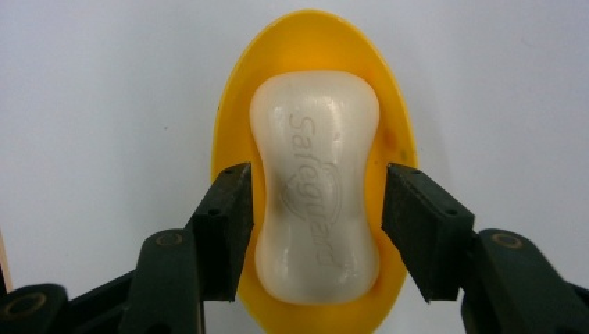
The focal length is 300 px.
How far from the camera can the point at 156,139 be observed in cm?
16.2

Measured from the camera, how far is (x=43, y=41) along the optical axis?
0.158 meters

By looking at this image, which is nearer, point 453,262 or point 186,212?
point 453,262

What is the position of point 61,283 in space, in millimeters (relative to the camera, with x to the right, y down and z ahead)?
(-127, 64, 164)

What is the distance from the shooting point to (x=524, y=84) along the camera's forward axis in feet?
0.534

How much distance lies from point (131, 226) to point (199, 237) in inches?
4.56

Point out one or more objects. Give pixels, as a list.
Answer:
- oval yellow soap dish (306, 42)

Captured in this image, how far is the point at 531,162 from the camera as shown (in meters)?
0.165

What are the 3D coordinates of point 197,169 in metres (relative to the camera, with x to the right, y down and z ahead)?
(-0.052, 0.001, 0.162)

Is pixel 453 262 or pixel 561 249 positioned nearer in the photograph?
pixel 453 262

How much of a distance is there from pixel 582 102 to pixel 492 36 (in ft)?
0.201

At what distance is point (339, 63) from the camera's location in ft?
0.453

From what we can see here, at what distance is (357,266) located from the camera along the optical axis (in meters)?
0.093

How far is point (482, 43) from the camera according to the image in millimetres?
161

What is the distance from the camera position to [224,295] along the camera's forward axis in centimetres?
7.2

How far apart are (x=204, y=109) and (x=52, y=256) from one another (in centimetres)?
11.6

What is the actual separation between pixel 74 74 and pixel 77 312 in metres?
0.148
